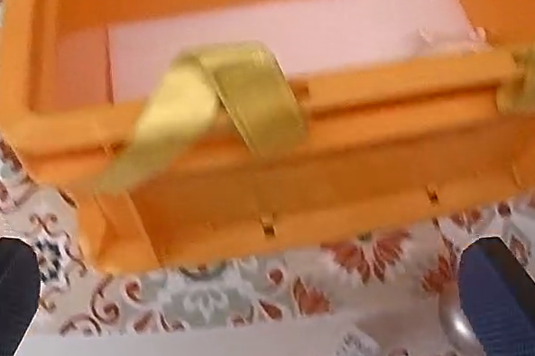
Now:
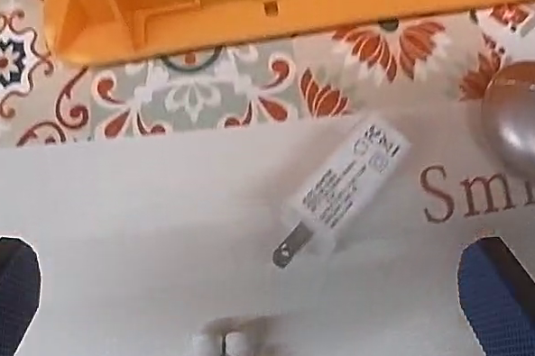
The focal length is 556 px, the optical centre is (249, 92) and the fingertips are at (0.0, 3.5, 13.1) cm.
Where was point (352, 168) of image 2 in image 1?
out of view
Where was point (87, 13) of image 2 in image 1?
[117, 232]
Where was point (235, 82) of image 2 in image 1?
[239, 288]
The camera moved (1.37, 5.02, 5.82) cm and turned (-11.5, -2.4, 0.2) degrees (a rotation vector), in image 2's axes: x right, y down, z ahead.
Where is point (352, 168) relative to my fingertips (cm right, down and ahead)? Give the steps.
In image 1: out of view, so can't triangulate
Depth: about 18.8 cm
Right of the camera = (x - centre x) * depth / focal length = (352 - 249) * 18.8 / 556 = 3.5 cm
Down from the camera = (y - centre y) * depth / focal length = (168 - 92) * 18.8 / 556 = 2.6 cm
Offset = (right, down, depth) - fingertips = (3.5, 2.6, 18.8) - (0.0, 3.5, 13.1) = (3.5, -0.9, 5.7) cm
Between the fingers? no
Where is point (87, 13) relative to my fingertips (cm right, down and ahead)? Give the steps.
In image 1: (117, 232)
Lens distortion: too large to triangulate
Depth: about 22.8 cm
Right of the camera: about -6.9 cm
Down from the camera: about -3.3 cm
Offset = (right, down, depth) - fingertips = (-6.9, -3.3, 22.8) - (0.0, 3.5, 13.1) = (-6.9, -6.8, 9.7) cm
Between the fingers? no
